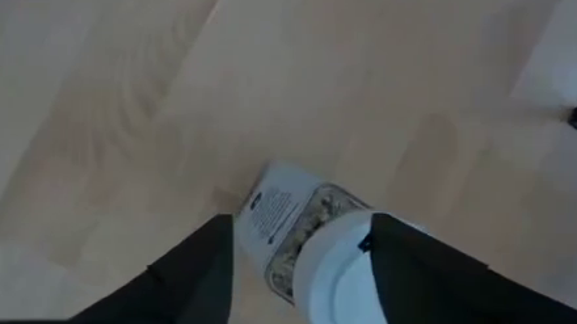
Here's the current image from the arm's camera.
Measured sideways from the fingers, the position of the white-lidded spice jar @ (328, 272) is 7 mm to the right.
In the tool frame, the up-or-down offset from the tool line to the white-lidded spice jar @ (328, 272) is 12 mm down.
